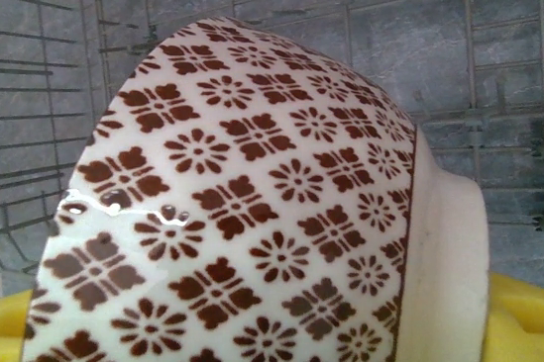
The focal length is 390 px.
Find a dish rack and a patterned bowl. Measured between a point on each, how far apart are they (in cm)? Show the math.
Dish rack: pixel (451, 0), depth ≈ 30.8 cm
Patterned bowl: pixel (259, 220), depth ≈ 5.5 cm
Gap in the image plane ≈ 18.7 cm
Depth gap = 30.8 − 5.5 = 25.3 cm
Total distance = √(gap in the image plane² + depth gap²) = √(18.7² + 25.3²) = 31.5 cm
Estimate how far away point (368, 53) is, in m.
0.34
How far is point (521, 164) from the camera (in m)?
0.29
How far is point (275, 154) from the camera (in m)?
0.06
